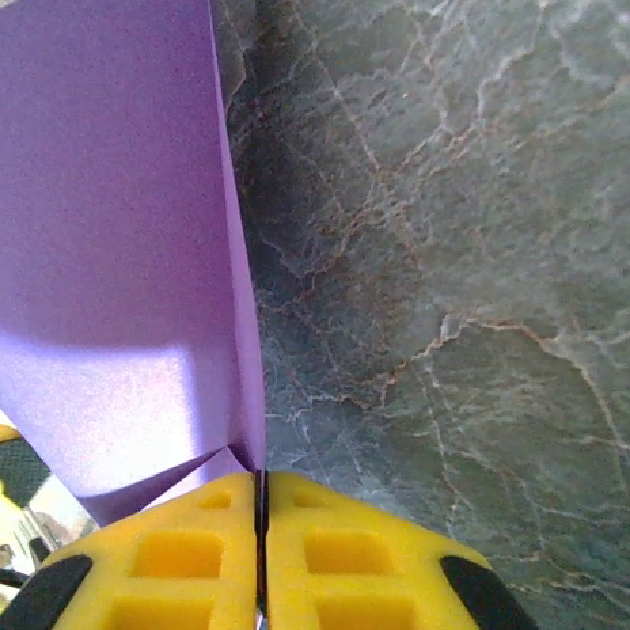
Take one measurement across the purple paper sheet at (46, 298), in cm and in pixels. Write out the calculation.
Physical span ≈ 10.2 cm
Edges: (4, 9), (75, 494)
Span in pixels = √((75 − 4)² + (494 − 9)²) = 490 px
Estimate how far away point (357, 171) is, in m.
0.081
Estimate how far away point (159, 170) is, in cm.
9.8
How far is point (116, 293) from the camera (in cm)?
10.4
